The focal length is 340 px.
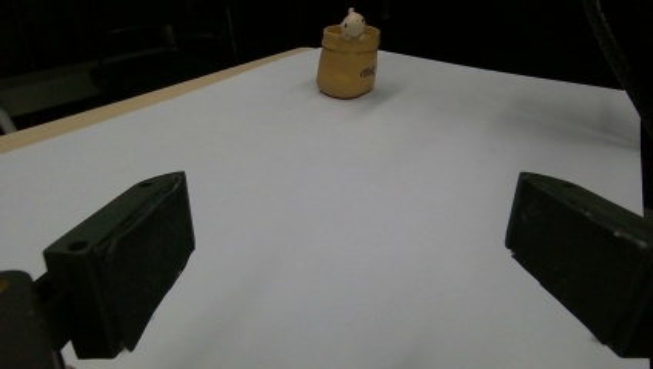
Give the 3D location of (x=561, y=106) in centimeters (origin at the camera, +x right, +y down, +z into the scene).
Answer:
(31.2, -10.4, 44.1)

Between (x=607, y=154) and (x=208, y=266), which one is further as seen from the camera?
(x=607, y=154)

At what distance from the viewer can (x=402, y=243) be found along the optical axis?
0.760 feet

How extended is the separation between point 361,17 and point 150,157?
0.278m

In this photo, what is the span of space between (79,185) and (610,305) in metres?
0.341

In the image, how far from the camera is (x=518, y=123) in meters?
0.395

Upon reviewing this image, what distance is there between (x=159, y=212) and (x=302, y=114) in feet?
1.116

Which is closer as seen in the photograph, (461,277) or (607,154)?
(461,277)

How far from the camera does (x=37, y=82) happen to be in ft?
4.504

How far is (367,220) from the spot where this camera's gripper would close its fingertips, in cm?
14.3

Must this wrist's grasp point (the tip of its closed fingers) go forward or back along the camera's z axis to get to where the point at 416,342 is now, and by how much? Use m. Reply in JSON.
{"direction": "forward", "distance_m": 0.062}

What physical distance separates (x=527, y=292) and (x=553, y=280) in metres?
0.141

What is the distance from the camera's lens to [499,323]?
183 mm

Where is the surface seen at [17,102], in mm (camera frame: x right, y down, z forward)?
(-1271, -340, 1366)

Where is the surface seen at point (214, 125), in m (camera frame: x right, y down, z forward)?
(-0.126, -0.067, 0.376)

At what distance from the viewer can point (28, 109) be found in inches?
55.11

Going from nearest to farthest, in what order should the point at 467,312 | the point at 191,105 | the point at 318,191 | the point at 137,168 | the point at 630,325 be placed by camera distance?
1. the point at 630,325
2. the point at 467,312
3. the point at 318,191
4. the point at 137,168
5. the point at 191,105

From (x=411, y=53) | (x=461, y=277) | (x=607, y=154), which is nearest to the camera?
(x=461, y=277)

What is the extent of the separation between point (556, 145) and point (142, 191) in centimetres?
40.0

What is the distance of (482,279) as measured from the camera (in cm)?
20.8

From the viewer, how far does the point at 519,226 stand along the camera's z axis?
0.093 m

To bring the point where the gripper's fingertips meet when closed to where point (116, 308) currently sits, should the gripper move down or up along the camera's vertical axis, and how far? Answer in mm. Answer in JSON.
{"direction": "down", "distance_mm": 22}

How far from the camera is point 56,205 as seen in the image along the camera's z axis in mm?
258

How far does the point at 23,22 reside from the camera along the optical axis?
1362 mm

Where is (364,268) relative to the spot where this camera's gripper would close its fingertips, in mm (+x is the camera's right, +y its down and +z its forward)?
(14, 51, 102)

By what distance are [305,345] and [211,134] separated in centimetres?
25.9

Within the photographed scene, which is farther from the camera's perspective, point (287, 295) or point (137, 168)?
point (137, 168)
